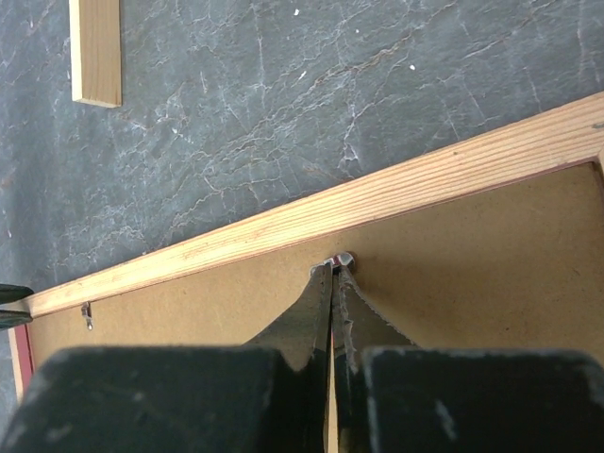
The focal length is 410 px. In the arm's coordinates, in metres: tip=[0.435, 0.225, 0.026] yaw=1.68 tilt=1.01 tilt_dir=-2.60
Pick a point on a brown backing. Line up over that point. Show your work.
Brown backing: pixel (490, 273)
Going straight down, the gripper lands at: (355, 269)
Error right in the picture: about 0.054 m
Error up in the picture: about 0.003 m
Picture right, in the arm's axes = (cos(yaw), sin(yaw)) = (cos(1.68), sin(1.68)) = (-0.109, 0.994)
Picture up, in the arm's axes = (-sin(yaw), cos(yaw)) = (-0.994, -0.109)
Move = error right * picture right + error up * picture up = 0.054 * (-0.109, 0.994) + 0.003 * (-0.994, -0.109) = (-0.009, 0.053) m
New position = tip + move = (0.435, 0.225) + (-0.009, 0.053) = (0.426, 0.278) m
Length of the move = sqrt((-0.009)^2 + 0.053^2) = 0.054 m
Already lined up (within 0.02 m)? 0.054 >= 0.02, so no
